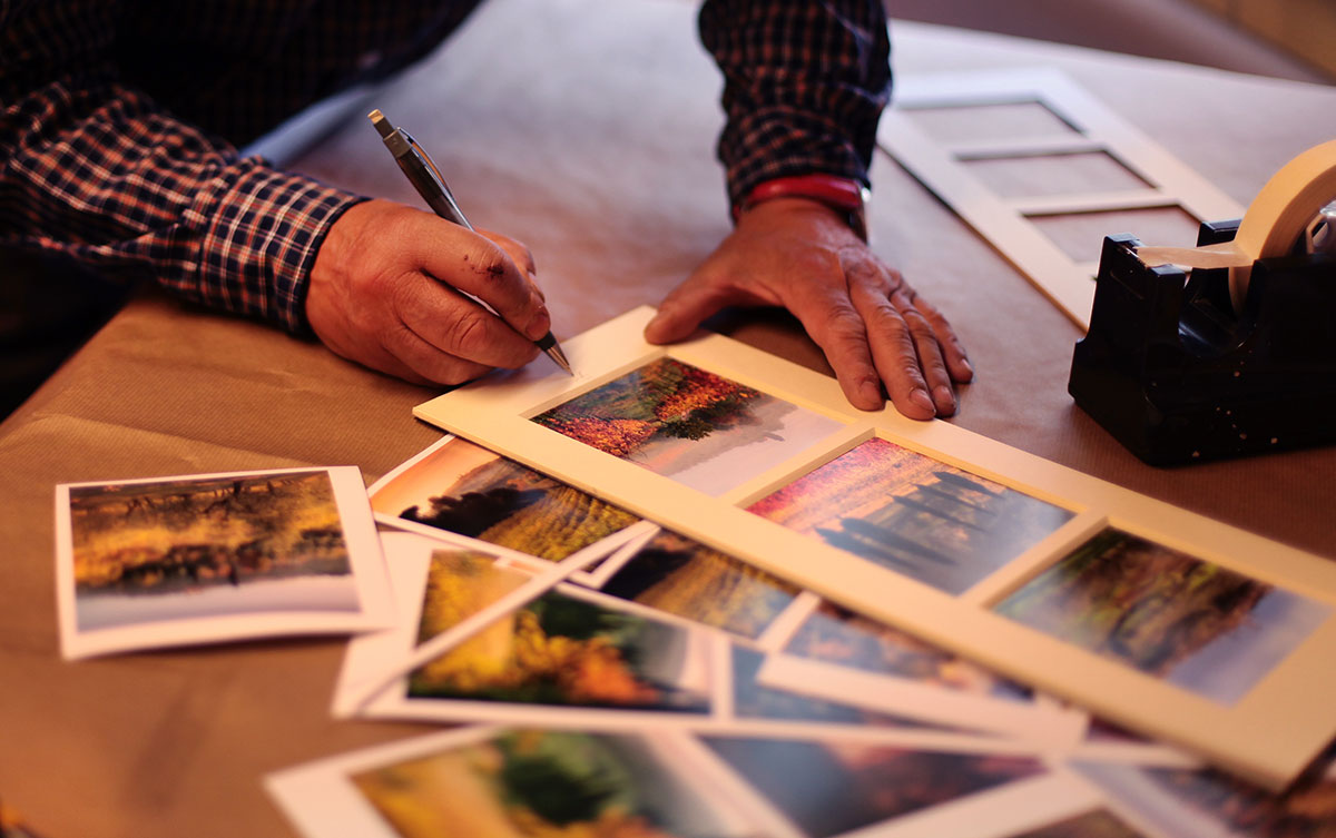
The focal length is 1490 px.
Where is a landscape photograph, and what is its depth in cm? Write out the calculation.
Position in the image: (914, 514)
Edges: (754, 503), (1069, 520)
Apparent size = √((1069 - 754)² + (520 - 503)²) = 315 px
Actual size ≈ 11.4 cm
Distance = focal length · actual size / apparent size = 1490 · 11.4 / 315 = 53.9 cm
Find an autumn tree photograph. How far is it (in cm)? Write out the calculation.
Position in the image: (688, 426)
Edges: (533, 417), (837, 429)
Apparent size = √((837 - 533)² + (429 - 417)²) = 304 px
Actual size ≈ 12.2 cm
Distance = focal length · actual size / apparent size = 1490 · 12.2 / 304 = 59.8 cm
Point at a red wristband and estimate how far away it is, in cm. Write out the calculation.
Position in the image: (816, 191)
Edges: (753, 189), (866, 201)
Apparent size = √((866 - 753)² + (201 - 189)²) = 114 px
Actual size ≈ 5.7 cm
Distance = focal length · actual size / apparent size = 1490 · 5.7 / 114 = 74.5 cm
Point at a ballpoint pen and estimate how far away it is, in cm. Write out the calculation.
Position in the image: (442, 203)
Edges: (375, 109), (570, 374)
Apparent size = √((570 - 375)² + (374 - 109)²) = 329 px
Actual size ≈ 13.6 cm
Distance = focal length · actual size / apparent size = 1490 · 13.6 / 329 = 61.6 cm
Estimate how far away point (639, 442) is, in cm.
58.7
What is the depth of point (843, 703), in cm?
47.0
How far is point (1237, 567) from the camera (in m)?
0.516
